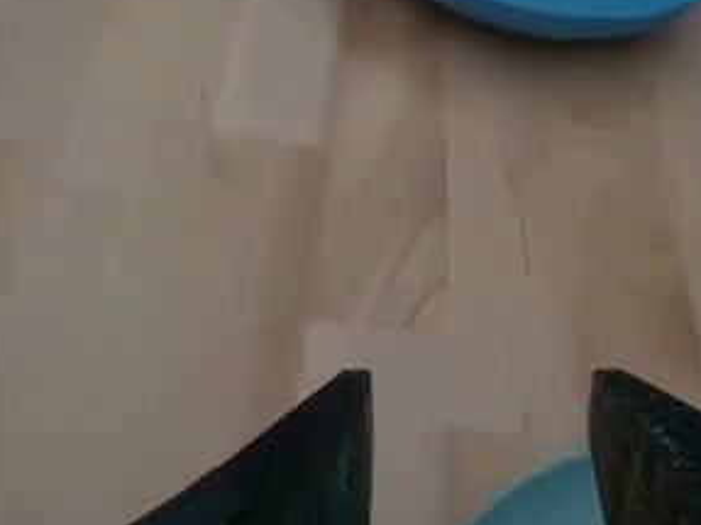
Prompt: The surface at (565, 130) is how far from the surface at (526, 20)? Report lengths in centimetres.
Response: I get 5.0 cm.

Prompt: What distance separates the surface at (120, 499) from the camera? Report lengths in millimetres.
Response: I'd estimate 217 mm.

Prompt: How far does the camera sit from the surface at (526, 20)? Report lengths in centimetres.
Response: Looks like 33.4 cm.

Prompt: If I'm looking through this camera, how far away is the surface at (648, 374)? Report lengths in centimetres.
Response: About 25.9 cm.

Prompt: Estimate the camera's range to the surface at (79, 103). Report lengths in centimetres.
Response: It's about 30.7 cm away.

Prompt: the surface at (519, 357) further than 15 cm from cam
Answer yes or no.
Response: yes

